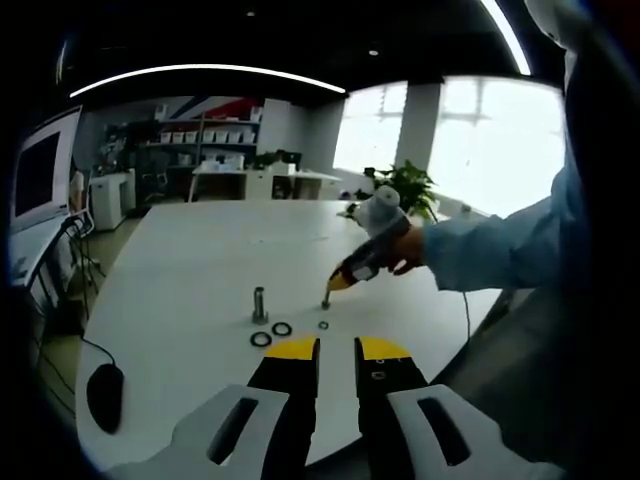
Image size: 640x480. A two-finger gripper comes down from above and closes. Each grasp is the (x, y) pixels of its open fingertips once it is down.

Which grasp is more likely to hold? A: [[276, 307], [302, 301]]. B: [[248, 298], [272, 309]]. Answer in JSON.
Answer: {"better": "B", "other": "misses"}

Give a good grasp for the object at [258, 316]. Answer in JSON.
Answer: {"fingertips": [[244, 306], [273, 302]]}

